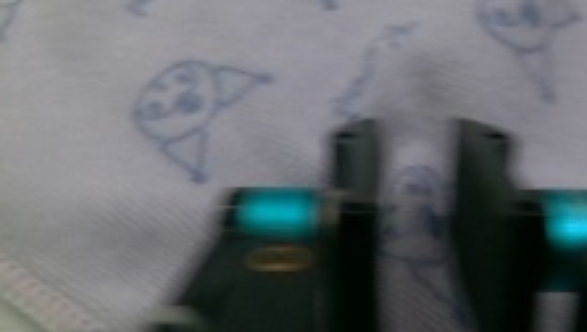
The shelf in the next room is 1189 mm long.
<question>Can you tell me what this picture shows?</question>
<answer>A dark gripper with bright teal parts is held over a pale cloth printed with blue cartoon drawings.</answer>
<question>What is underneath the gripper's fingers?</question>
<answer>A pale cloth with blue drawings</answer>
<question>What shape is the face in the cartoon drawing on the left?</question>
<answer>Roughly round</answer>
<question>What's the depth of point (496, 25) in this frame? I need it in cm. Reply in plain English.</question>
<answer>Its depth is about 12.9 centimetres.</answer>
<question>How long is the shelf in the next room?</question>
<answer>The shelf in the next room is 1189 mm long.</answer>
